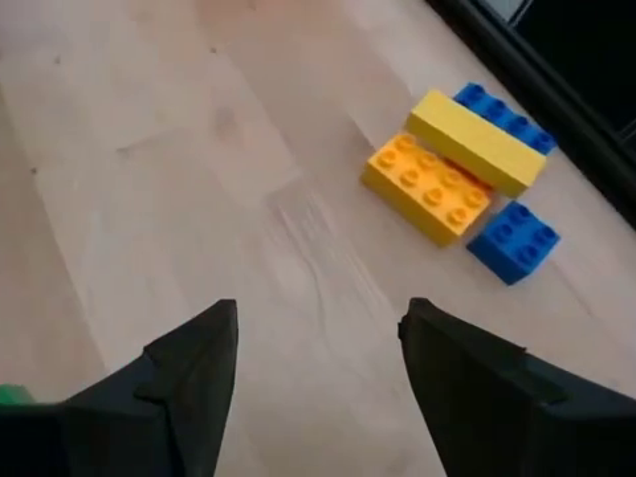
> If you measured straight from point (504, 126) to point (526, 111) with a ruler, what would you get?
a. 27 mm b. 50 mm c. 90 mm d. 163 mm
b
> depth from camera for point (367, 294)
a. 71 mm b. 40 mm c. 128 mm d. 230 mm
d
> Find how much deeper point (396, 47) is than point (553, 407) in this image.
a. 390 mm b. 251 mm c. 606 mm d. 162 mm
b
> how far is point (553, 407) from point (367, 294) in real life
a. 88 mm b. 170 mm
b
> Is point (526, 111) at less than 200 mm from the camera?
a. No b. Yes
a
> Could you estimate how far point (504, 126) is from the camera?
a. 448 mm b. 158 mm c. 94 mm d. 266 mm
d
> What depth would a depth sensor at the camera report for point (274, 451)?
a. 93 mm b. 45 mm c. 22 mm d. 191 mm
d
